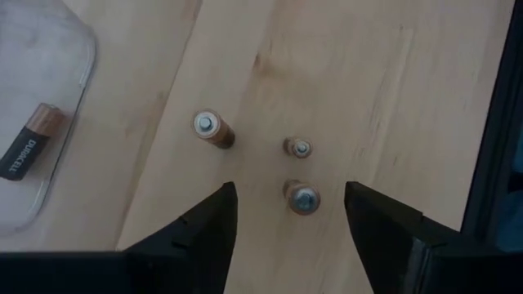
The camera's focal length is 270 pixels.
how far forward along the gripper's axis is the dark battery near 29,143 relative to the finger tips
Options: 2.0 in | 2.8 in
2.0 in

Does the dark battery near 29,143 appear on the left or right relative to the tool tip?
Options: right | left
left

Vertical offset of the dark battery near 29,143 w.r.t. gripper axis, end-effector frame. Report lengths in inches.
Up: 0.2 in.

